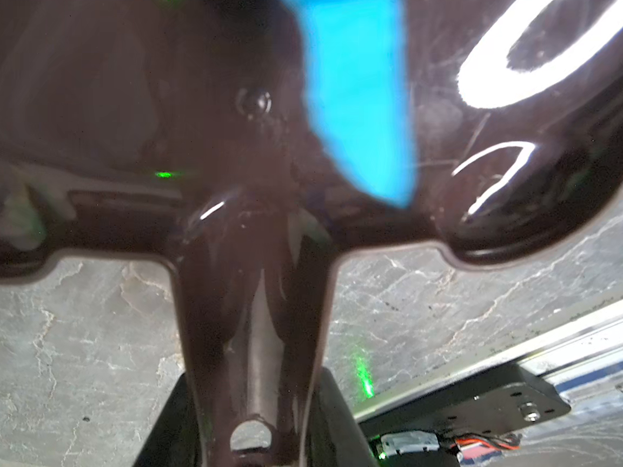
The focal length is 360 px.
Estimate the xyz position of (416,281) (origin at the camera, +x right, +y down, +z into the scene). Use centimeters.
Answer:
(4.2, 1.7, 16.2)

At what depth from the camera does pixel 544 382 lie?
0.240 m

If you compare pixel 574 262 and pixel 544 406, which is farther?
pixel 544 406

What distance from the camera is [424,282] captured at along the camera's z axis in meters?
0.164

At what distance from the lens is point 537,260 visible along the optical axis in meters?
0.161

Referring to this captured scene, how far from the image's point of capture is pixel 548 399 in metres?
0.239

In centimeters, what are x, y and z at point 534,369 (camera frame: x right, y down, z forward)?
(12.2, 6.9, 23.7)

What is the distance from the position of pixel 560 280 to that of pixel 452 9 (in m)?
0.137

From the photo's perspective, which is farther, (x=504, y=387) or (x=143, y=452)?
(x=504, y=387)

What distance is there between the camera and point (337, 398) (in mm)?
76

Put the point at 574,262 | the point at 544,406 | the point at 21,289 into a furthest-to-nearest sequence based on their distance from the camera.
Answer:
1. the point at 544,406
2. the point at 574,262
3. the point at 21,289

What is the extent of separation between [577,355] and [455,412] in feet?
0.235

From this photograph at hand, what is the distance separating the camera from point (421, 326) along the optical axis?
19.0 centimetres

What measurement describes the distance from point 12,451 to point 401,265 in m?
0.325

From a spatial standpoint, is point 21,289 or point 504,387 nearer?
point 21,289

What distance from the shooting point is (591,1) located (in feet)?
0.266

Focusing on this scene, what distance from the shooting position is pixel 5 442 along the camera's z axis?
0.830ft

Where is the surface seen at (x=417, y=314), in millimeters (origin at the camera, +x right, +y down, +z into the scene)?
(46, 33, 182)

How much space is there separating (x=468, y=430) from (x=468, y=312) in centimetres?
12.4

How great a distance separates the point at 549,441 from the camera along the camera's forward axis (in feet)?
1.063

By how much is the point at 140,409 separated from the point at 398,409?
16.6 cm

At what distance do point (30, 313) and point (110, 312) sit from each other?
36mm

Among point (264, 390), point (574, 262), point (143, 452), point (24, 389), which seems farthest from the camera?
point (24, 389)
